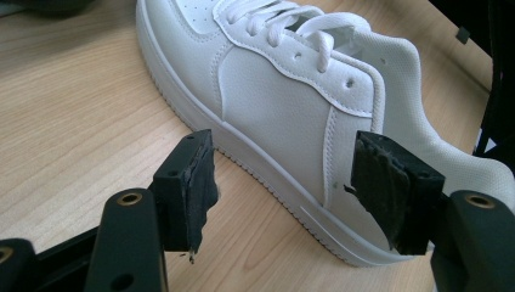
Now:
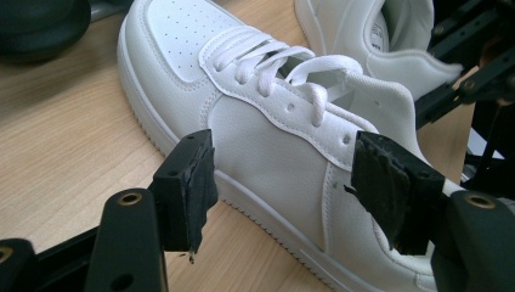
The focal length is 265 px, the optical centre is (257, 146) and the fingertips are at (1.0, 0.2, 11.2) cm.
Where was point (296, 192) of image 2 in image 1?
[299, 141]
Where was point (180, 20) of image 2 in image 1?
out of view
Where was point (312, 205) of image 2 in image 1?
[314, 153]
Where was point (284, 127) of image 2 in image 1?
[291, 74]
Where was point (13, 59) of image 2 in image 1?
[41, 6]
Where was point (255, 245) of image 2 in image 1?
[257, 202]
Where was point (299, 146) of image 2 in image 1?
[304, 92]
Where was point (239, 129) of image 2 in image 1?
[247, 79]
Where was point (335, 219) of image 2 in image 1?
[336, 166]
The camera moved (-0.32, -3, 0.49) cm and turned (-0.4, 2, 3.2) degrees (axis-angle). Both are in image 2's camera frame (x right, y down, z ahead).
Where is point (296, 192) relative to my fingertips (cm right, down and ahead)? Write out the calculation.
In image 1: (299, 141)
Lens distortion: small
Corrected for the turn = (299, 141) rotated by (0.4, -2, -3.2) degrees = (289, 137)
Parallax in y = 137 − 192 = -55 px
Pixels from centre = 137 − 146 = -9 px
Depth = (focal length × move down − pixels from centre × move ahead) / parallax = (265 × (-3) − (-9) × 0.49) / (-55) = (-795 − (-4.41)) / (-55) = -790.59 / (-55) = 14.4 cm
Right of the camera = (x − centre x) × depth / focal length = (296 − 257) × 14.4 / 265 = 2.1 cm
Down from the camera = (y − centre y) × depth / focal length = (192 − 146) × 14.4 / 265 = 2.5 cm
From the fingertips = (right, down, depth) − fingertips = (2.1, 2.5, 14.4) − (1.0, 0.2, 11.2) = (1.1, 2.3, 3.2) cm
Would closing now pinch that exact spot? no
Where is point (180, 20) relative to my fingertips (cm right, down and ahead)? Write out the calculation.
In image 1: out of view, so can't triangulate
Estimated depth ≈ 17.0 cm
Right of the camera = (x − centre x) × depth / focal length = (180 − 257) × 17.0 / 265 = -4.9 cm
Down from the camera = (y − centre y) × depth / focal length = (20 − 146) × 17.0 / 265 = -8.1 cm
From the fingertips = (right, down, depth) − fingertips = (-4.9, -8.1, 17.0) − (1.0, 0.2, 11.2) = (-5.9, -8.3, 5.8) cm
Would closing now pinch that exact spot? no
